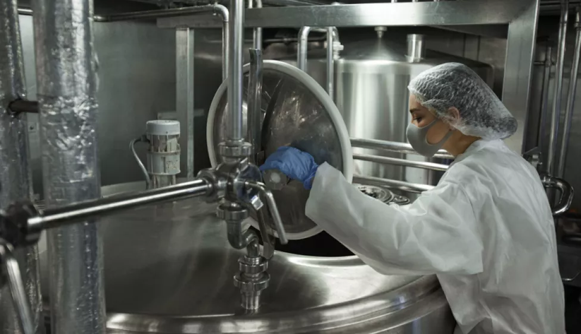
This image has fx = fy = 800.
Question: What's the camera depth reading for the white sleeve at (400,226)?
1) 2.04 m 2) 1.08 m 3) 3.83 m
Answer: 1) 2.04 m

Question: What's the camera depth reading for the open lid at (290,128)?
1) 2.16 m 2) 9.04 m 3) 4.42 m 4) 1.06 m
Answer: 1) 2.16 m

Question: What's the camera depth reading for the blue glove at (292,164)?
1) 16.69 m 2) 4.12 m 3) 8.29 m 4) 2.05 m
Answer: 4) 2.05 m

Question: What's the camera depth reading for the metal pipe at (114,205)?
1) 1.54 m 2) 2.40 m
Answer: 1) 1.54 m

Question: What's the camera depth reading for the face mask at (422,141)?
1) 7.55 m 2) 13.51 m 3) 4.22 m 4) 2.36 m
Answer: 4) 2.36 m

